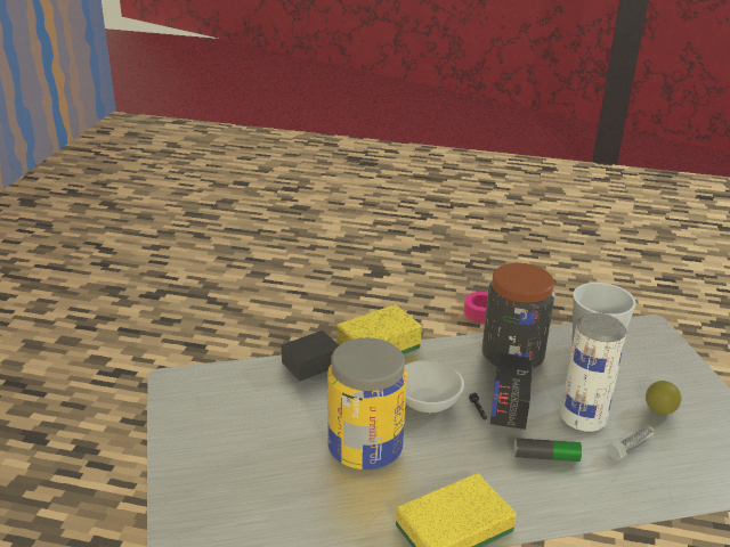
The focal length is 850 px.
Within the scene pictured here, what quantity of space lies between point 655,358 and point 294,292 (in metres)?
0.497

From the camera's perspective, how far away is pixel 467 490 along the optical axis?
849 mm

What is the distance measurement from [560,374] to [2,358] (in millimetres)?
700

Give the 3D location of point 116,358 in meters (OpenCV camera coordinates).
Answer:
(-0.313, 0.107, 1.068)

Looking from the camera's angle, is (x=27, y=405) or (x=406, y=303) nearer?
(x=27, y=405)

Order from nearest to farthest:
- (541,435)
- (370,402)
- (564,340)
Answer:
1. (370,402)
2. (541,435)
3. (564,340)

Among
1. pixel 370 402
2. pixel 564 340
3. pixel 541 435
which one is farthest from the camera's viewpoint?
pixel 564 340

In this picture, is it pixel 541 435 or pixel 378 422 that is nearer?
pixel 378 422

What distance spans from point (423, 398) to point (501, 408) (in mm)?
97

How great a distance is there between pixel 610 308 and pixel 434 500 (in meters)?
0.392

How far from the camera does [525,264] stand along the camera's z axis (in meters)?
1.057

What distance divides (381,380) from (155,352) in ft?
1.208

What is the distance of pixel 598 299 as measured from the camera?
3.559ft

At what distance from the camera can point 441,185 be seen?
1.537 meters

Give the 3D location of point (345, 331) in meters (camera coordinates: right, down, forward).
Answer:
(-0.025, 0.073, 1.067)

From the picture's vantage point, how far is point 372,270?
1.269m

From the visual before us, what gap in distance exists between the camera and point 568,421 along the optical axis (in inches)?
38.10

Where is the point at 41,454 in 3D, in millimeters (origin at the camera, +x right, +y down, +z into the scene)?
(-351, 196, 918)

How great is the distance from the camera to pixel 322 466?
910 mm

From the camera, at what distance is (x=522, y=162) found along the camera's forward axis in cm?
163.5

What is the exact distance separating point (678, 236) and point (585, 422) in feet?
1.820

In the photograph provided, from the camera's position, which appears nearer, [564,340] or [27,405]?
[27,405]

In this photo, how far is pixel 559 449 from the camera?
0.915 meters
